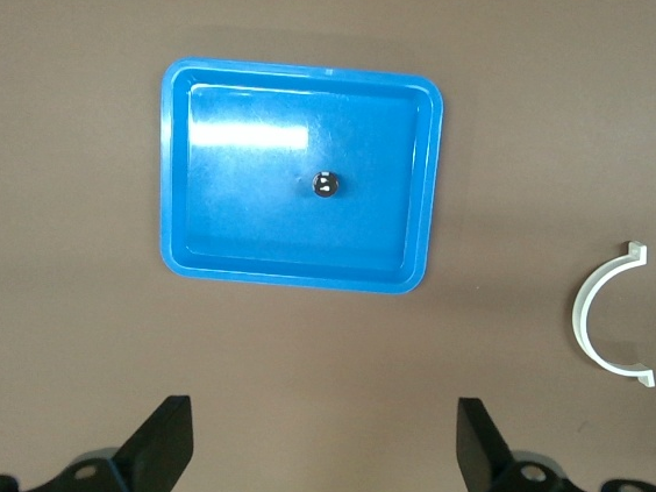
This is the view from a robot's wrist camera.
[INFO] width of the blue tray at pixel (298, 171): 33.1 centimeters
[INFO] spatial distance the blue tray at pixel (298, 171) to the white curved bracket at pixel (621, 264): 43.0 centimeters
